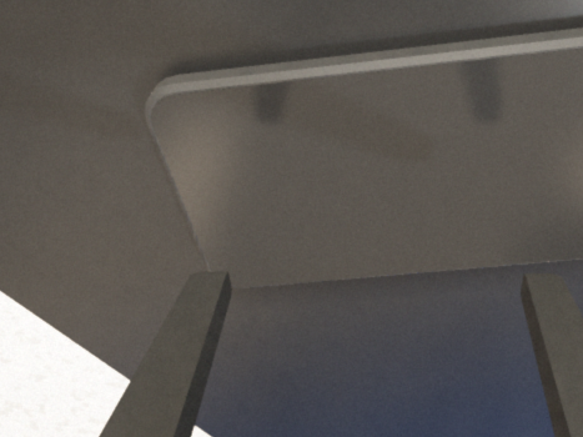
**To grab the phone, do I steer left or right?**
Right.

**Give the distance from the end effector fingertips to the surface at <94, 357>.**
Approximately 13.9 centimetres.

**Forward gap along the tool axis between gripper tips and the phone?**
Approximately 3.6 centimetres.

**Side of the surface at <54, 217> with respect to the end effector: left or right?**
Left.

